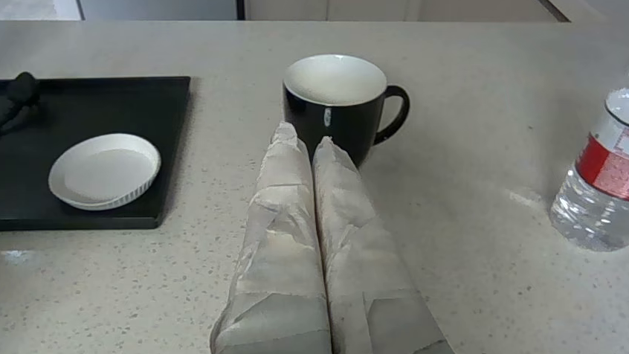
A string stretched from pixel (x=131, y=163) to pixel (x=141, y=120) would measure 8.2 centimeters.
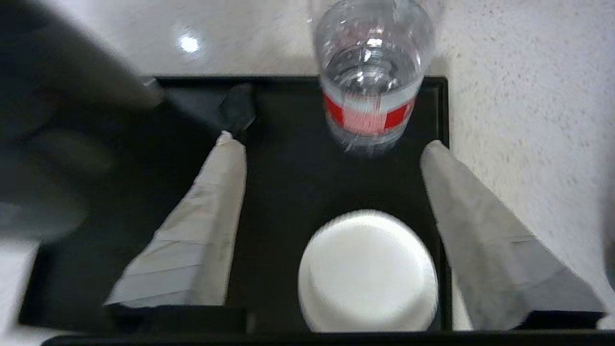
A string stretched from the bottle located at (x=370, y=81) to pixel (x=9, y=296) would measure 34.9 centimeters.
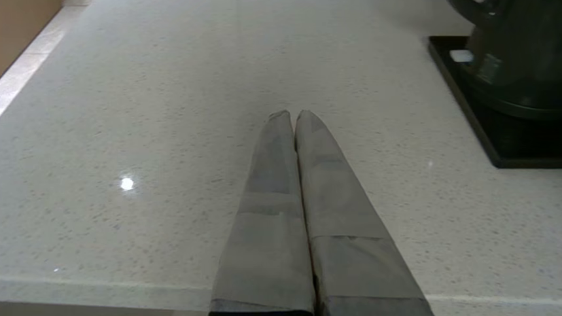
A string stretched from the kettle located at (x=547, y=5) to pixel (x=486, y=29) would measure 5.9 centimeters.
